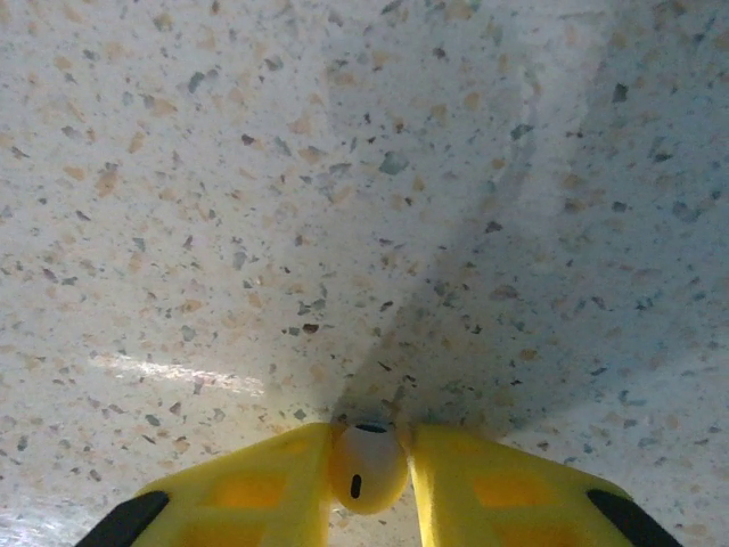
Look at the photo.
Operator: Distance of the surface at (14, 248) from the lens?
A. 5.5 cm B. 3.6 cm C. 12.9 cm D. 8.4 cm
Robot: D.
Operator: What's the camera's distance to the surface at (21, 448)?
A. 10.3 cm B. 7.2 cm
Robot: A.
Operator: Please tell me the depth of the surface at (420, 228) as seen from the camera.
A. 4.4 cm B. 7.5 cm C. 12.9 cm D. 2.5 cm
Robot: B.
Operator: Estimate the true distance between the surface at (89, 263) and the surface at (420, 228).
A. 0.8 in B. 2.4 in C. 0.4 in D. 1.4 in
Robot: B.
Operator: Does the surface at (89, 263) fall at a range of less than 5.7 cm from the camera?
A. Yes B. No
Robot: B.
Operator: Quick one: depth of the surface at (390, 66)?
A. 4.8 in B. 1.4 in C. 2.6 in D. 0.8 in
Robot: C.
